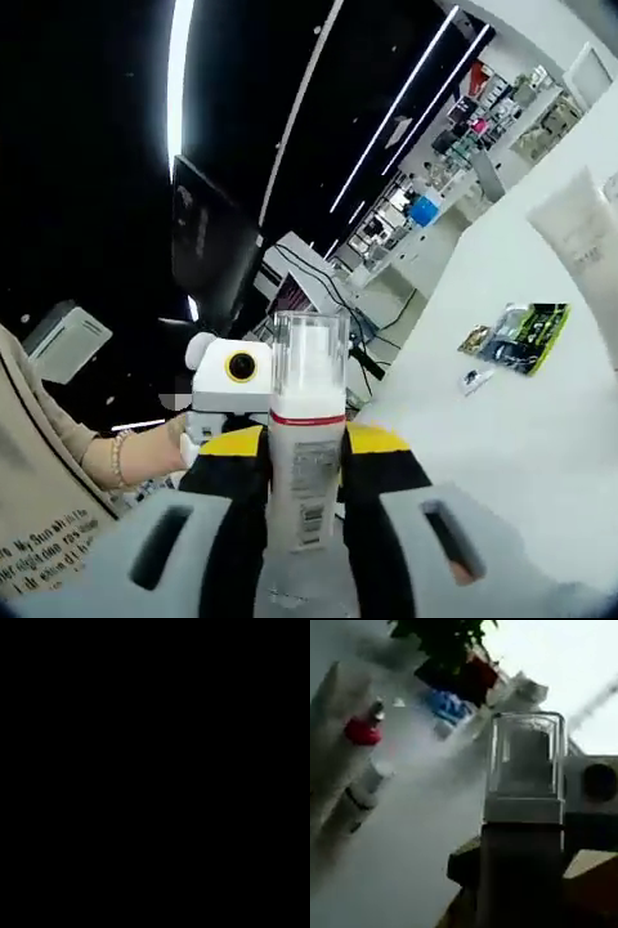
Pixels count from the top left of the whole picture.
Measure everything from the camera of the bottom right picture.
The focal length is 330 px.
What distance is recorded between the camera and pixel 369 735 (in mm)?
289

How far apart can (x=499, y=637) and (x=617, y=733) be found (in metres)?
1.14

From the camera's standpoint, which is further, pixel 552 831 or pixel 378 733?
pixel 378 733

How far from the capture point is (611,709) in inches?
85.05

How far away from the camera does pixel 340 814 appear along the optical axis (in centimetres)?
29.2

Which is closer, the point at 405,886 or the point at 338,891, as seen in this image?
the point at 338,891

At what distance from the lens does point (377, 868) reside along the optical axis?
35.4 cm

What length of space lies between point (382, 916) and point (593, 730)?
2.21m

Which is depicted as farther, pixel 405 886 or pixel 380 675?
pixel 380 675

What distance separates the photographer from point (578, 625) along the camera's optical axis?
2168 mm

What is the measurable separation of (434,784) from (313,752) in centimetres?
36.9

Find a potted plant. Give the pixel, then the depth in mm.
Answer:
(440, 625), 915 mm

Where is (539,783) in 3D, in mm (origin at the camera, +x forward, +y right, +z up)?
(123, 29, -3)

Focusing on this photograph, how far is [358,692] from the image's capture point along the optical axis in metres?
0.25

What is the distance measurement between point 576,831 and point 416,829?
297mm

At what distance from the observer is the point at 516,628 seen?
7.569 ft

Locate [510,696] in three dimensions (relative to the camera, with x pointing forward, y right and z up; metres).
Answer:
(0.916, 0.129, 0.223)

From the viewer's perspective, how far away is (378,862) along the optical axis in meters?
0.36
